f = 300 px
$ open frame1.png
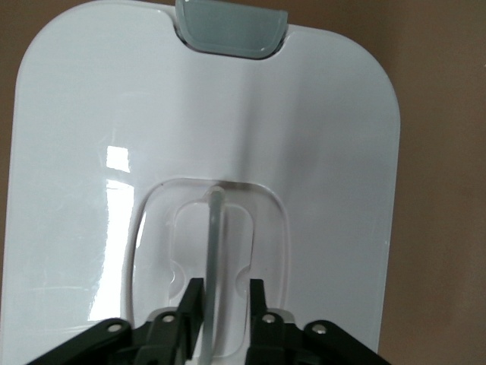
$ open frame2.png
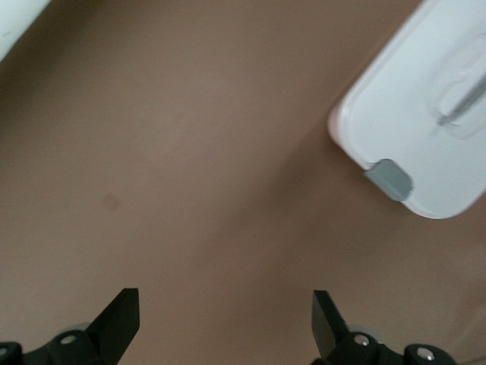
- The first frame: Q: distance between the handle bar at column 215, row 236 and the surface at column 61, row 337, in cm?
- 10.4 cm
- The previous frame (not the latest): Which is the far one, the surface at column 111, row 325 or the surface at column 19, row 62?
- the surface at column 19, row 62
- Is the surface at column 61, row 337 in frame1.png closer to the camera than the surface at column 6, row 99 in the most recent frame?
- yep
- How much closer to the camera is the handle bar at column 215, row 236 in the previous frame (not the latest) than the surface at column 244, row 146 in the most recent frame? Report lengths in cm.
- 33.9 cm
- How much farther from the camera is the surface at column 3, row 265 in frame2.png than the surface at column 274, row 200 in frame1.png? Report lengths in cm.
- 34.5 cm
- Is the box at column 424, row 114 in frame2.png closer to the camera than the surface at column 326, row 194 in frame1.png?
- nope
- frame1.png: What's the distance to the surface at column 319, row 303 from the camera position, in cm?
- 19.0 cm
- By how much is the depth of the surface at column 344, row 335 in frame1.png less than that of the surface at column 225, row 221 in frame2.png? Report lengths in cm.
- 43.6 cm
